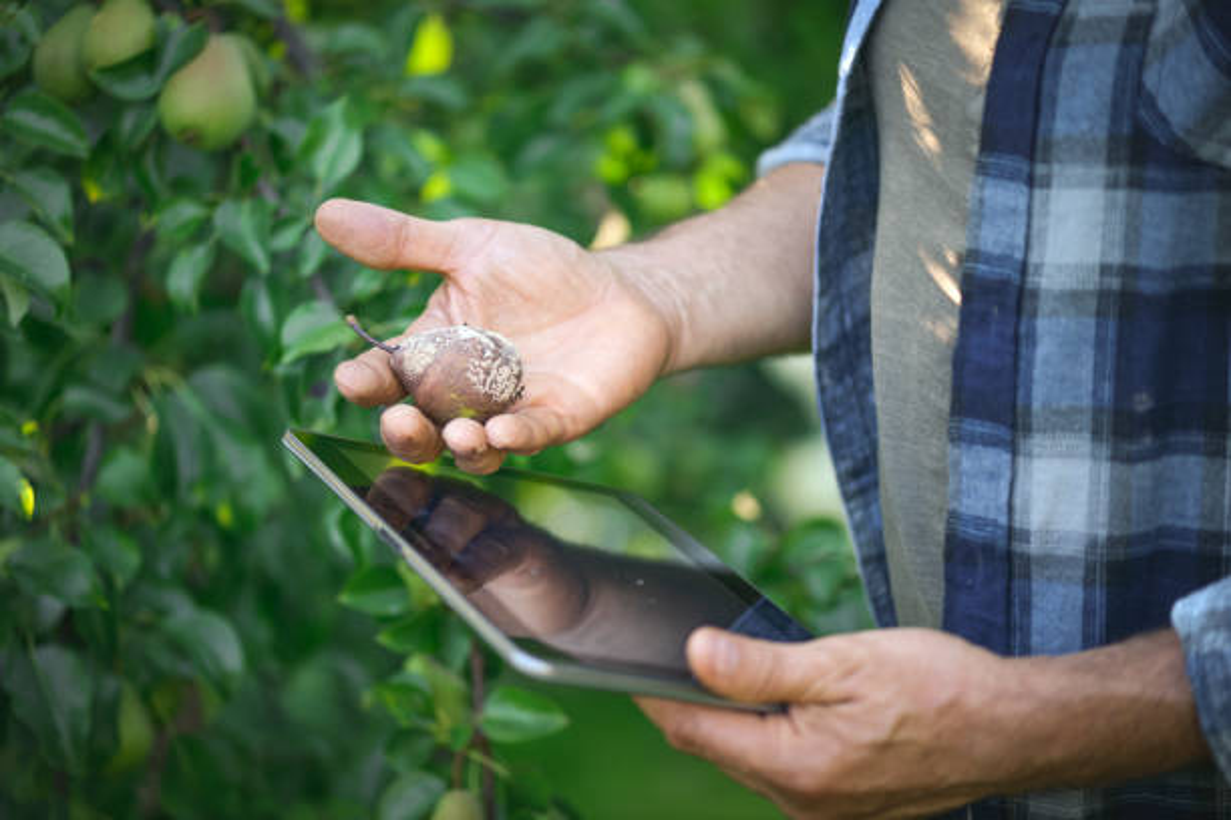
<question>For this image, determine the depth of the green pear on tree at (210, 97).
(A) 173.7 centimetres
(B) 86.3 centimetres</question>
<answer>B</answer>
<question>Say how far pixel (1006, 571) is from the digital tablet at (554, 567).
(A) 11.0 centimetres
(B) 21.5 centimetres
(C) 42.2 centimetres</question>
<answer>B</answer>
<question>Which is farther out, the digital tablet at (554, 567) or pixel (467, 654)?
(A) pixel (467, 654)
(B) the digital tablet at (554, 567)</question>
<answer>A</answer>
<question>which is deeper pixel (157, 390) or pixel (1006, 571)
(A) pixel (157, 390)
(B) pixel (1006, 571)</question>
<answer>A</answer>
<question>Would pixel (709, 308) be more than 40 centimetres from the camera in this shot?
(A) No
(B) Yes</question>
<answer>B</answer>
